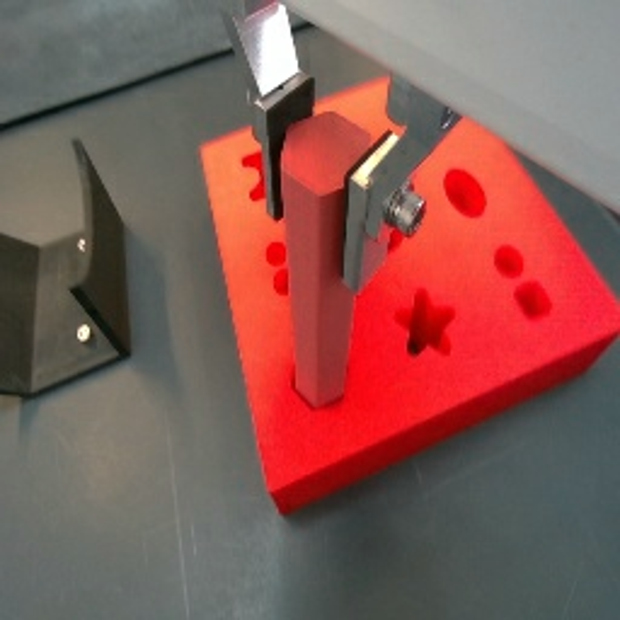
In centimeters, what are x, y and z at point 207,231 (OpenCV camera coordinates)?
(-8.8, -5.4, 34.7)

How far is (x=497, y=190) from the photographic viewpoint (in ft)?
0.89

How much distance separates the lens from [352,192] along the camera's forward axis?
0.383 ft

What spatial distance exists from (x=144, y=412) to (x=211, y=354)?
0.06 meters

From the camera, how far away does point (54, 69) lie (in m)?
0.44

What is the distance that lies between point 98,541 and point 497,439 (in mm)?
267

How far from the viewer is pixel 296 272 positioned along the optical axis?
0.15 meters

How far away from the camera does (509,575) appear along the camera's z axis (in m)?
0.22

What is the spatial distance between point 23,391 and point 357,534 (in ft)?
0.84

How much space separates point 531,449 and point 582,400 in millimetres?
47

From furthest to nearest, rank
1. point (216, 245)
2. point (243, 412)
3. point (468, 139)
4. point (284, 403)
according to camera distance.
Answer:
point (216, 245)
point (468, 139)
point (243, 412)
point (284, 403)

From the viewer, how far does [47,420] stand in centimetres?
28.3

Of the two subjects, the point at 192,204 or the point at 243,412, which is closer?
the point at 243,412

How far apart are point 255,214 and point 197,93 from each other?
22.4cm

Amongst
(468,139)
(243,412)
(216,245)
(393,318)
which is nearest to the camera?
(393,318)

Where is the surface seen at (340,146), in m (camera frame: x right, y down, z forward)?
(0.013, -0.043, 0.132)

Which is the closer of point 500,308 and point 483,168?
point 500,308

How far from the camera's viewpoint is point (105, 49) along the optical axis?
1.456 ft

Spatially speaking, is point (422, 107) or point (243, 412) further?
point (243, 412)

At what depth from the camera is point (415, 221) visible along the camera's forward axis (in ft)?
0.36

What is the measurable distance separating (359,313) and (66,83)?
42.5 centimetres

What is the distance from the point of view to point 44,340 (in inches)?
12.01

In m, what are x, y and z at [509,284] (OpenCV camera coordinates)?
(0.132, -0.012, 0.239)
